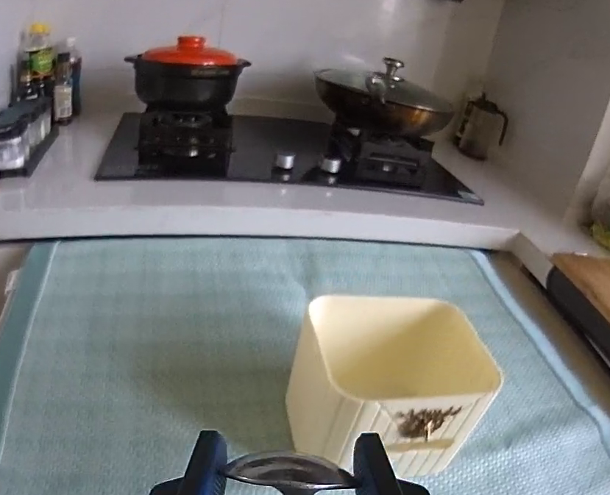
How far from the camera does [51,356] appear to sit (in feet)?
1.459

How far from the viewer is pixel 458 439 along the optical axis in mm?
371

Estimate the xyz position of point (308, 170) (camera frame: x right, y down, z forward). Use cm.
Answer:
(0.8, -14.8, 86.3)

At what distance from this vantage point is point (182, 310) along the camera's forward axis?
0.551m

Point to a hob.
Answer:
(284, 152)

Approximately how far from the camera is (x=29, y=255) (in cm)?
59.1

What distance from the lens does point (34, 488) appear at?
306 millimetres

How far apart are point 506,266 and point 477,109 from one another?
0.589m

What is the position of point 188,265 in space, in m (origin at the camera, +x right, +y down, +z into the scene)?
(-0.165, 0.023, 0.636)

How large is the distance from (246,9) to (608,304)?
1035mm

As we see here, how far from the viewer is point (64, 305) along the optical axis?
1.705ft

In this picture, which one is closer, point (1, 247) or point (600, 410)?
point (600, 410)

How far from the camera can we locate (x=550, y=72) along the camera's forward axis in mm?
1016

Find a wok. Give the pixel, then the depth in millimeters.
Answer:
(383, 101), 836 millimeters

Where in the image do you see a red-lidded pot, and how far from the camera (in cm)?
(188, 75), 78.8 cm

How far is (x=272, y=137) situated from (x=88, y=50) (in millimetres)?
537

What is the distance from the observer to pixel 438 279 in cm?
73.5

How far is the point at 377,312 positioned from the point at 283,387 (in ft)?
0.445

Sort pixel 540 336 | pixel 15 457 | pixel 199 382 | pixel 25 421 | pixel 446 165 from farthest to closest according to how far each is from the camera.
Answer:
pixel 446 165, pixel 540 336, pixel 199 382, pixel 25 421, pixel 15 457

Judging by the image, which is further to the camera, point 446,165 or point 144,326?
point 446,165
